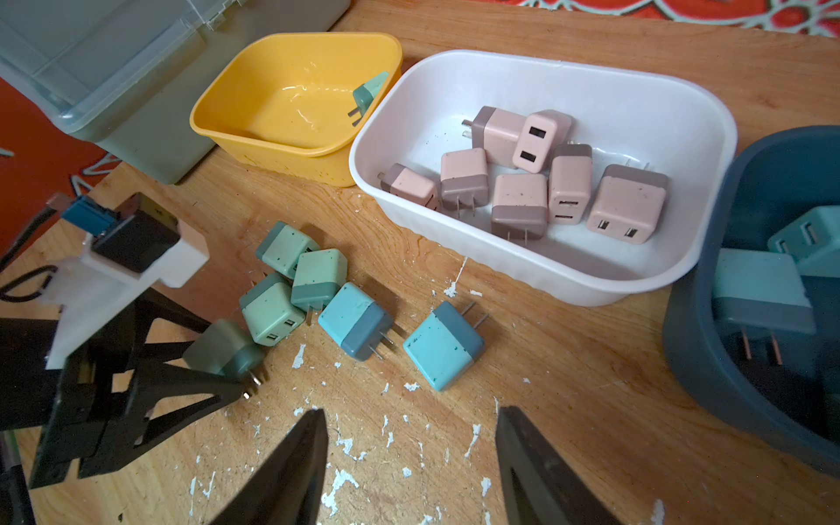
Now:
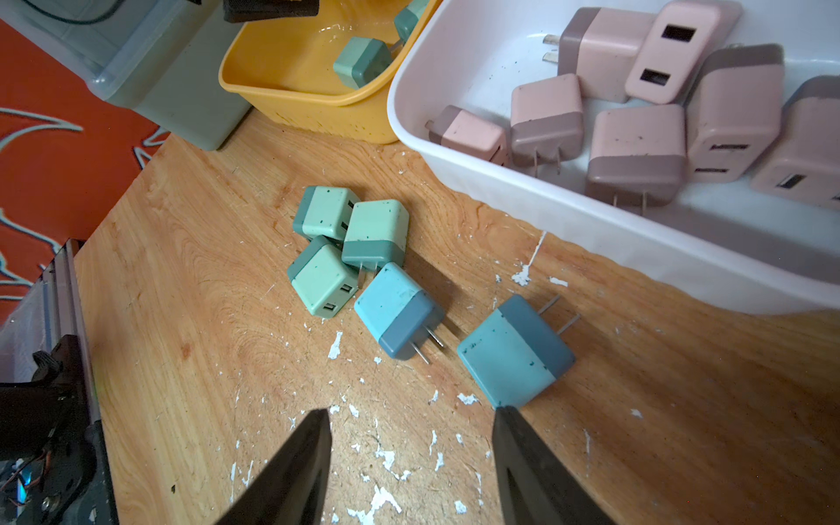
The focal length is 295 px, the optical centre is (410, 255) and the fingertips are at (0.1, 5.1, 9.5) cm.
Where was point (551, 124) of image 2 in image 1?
[467, 181]
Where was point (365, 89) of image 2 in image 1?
[331, 146]
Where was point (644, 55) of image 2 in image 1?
[521, 142]
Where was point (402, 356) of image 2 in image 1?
[360, 356]
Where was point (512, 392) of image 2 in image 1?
[444, 375]
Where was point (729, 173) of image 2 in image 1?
[573, 218]
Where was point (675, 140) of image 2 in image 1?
[541, 196]
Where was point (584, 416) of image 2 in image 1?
[494, 387]
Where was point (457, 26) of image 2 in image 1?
[403, 105]
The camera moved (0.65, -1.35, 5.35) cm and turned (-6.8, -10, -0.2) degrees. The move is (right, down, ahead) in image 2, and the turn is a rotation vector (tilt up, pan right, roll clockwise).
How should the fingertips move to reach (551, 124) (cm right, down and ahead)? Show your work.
In image 1: (467, 181)
Lens distortion: small
Without the rotation = (467, 181) rotated by (6.8, 10, 0.2) degrees = (527, 138)
Shift in x = 527 - 551 = -24 px
Pixels from centre = 527 - 410 = 117 px
Depth = (focal length · move right - pixels from centre · move ahead) / shift = (295 · 0.65 - 117 · 5.35) / (-24) = (191.75 - 625.95) / (-24) = -434.2 / (-24) = 18.1 cm
Right of the camera ≈ 8.6 cm
Down from the camera ≈ -7.5 cm
From the fingertips = (right, down, depth) - fingertips = (8.6, -7.5, 18.1) - (0.1, 5.1, 9.5) = (8.5, -12.6, 8.6) cm
Between the fingers? no
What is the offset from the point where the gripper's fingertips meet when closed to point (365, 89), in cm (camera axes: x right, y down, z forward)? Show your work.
In image 1: (331, 146)
Lens distortion: small
Without the rotation = (331, 146) rotated by (6.8, 10, 0.2) degrees = (382, 108)
Shift in y = 108 - 89 = 19 px
Pixels from centre = 108 - 255 = -147 px
Depth = (focal length · move down - pixels from centre · move ahead) / shift = (295 · (-1.35) - (-147) · 5.35) / 19 = (-398.25 - (-786.45)) / 19 = 388.2 / 19 = 20.4 cm
Right of the camera ≈ -3.1 cm
Down from the camera ≈ -10.7 cm
From the fingertips = (right, down, depth) - fingertips = (-3.1, -10.7, 20.4) - (0.1, 5.1, 9.5) = (-3.2, -15.8, 10.9) cm
Between the fingers? no
